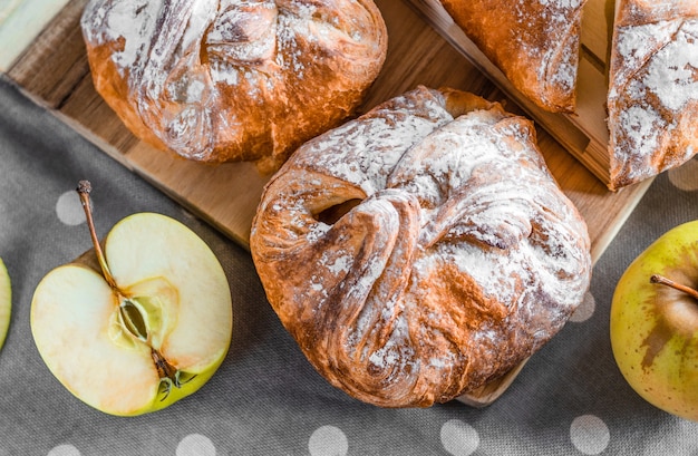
How wide does the yellow-green apple at pixel (135, 314) measure? Round it. roughly 3 inches
To pick up the sugar-coated crust at pixel (422, 248), how wide is it across? Round it. Probably around 4 inches.
Distance from the sugar-coated crust at pixel (422, 248) to the yellow-green apple at pixel (135, 314)? Round it. About 5 inches, straight-line.
